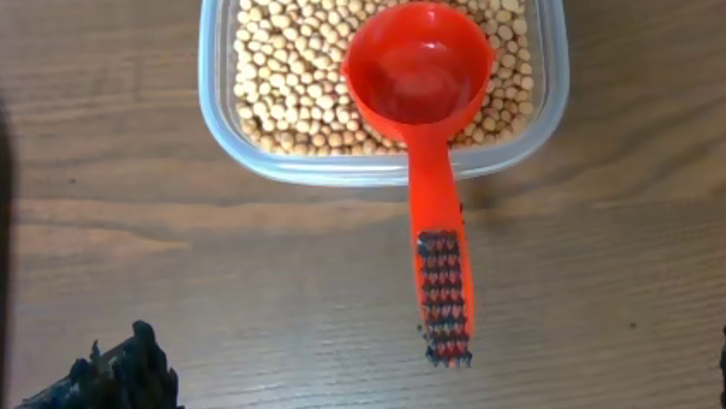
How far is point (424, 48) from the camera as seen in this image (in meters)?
0.26

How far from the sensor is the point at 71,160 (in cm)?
32.8

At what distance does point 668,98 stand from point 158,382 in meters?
0.29

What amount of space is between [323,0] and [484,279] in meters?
0.16

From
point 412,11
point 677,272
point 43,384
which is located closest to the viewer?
point 412,11

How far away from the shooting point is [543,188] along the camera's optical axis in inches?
11.64

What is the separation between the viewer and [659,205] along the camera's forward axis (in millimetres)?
287

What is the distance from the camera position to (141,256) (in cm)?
31.8

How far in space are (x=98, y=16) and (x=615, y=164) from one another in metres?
0.31

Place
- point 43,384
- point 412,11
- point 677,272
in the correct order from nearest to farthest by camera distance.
point 412,11, point 677,272, point 43,384

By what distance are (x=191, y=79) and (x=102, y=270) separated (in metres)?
0.11

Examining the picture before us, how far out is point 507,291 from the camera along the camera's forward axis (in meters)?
0.29

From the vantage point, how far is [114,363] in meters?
0.09

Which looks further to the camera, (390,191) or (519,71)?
(390,191)

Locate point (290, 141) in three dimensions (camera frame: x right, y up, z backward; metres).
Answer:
(-0.031, 0.028, -0.253)

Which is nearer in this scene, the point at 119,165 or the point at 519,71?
the point at 519,71

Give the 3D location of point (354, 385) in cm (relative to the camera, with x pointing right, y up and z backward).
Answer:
(-0.3, -9.3, -29.7)

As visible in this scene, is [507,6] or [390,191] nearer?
[507,6]

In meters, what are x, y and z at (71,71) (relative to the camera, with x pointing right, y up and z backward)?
(-0.166, 0.077, -0.334)

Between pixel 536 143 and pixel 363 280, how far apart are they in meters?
0.12

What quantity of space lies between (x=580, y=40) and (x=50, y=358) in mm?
336

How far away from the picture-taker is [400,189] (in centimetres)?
30.5

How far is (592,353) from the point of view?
0.930ft
